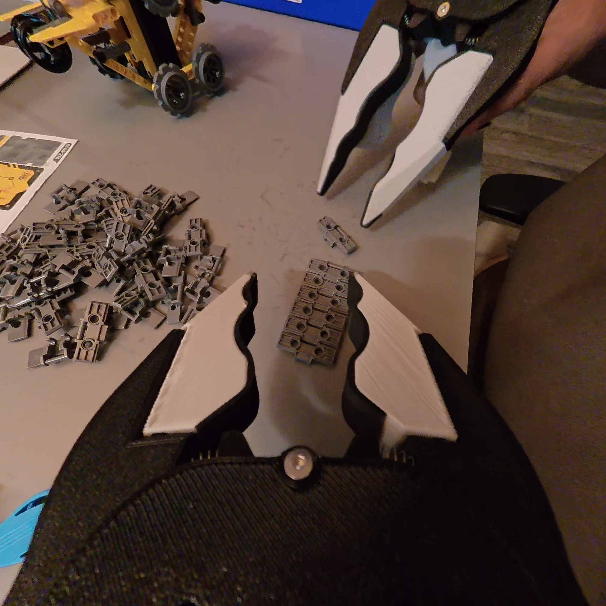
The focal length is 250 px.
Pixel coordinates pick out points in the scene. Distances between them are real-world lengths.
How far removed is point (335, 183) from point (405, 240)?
8.2 cm

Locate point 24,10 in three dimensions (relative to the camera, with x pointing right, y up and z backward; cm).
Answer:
(-22.5, 23.6, -20.5)

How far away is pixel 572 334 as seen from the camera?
0.408ft

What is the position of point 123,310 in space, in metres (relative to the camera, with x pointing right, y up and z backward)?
(-0.119, -0.005, -0.169)

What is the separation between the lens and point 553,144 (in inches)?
55.58

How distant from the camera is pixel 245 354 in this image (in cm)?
8.3

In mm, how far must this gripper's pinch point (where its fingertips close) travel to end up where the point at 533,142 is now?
2006

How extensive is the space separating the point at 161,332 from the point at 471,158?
31.6cm

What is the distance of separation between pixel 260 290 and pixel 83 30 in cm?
24.4

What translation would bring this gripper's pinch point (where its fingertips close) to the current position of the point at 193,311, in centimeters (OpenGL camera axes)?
(-7.3, -2.0, -1.6)

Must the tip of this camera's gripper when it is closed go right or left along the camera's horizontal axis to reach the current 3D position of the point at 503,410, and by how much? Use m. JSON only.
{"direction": "right", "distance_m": 0.109}

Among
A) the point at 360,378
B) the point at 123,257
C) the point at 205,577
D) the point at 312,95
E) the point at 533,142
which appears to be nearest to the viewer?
the point at 205,577

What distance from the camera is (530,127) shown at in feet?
4.819

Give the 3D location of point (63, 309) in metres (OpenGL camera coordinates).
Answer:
(-0.161, -0.004, -0.170)

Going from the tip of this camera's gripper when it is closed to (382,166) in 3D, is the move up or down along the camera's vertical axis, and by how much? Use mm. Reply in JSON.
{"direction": "up", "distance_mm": 115}

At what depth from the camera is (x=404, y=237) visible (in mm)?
208

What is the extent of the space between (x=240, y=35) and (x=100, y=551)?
49.7cm

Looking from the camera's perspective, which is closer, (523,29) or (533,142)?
(523,29)

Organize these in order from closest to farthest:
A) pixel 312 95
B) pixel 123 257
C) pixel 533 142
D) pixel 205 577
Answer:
pixel 205 577
pixel 123 257
pixel 312 95
pixel 533 142

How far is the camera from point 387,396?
0.070m

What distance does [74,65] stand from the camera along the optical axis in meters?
0.301

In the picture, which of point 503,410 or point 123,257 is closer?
point 503,410

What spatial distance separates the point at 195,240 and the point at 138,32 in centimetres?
21.3

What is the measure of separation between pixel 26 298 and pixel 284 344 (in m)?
0.171

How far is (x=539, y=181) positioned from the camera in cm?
35.3

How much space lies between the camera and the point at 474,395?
0.231ft

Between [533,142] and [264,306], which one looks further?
[533,142]
